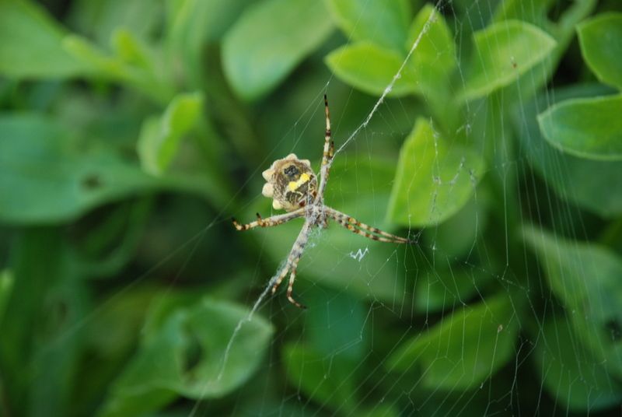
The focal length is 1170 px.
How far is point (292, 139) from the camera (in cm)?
24.4
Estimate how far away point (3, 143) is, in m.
0.251
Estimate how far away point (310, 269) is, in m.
0.223
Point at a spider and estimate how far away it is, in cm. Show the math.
Pixel: (308, 205)
Opposite edges: (303, 308), (325, 95)
Span in the image = √((325 - 303)² + (308 - 95)²) = 214 px
Real span ≈ 4.1 cm
Depth = focal length · real span / span in the image = 1170 · 4.1 / 214 = 22.4 cm
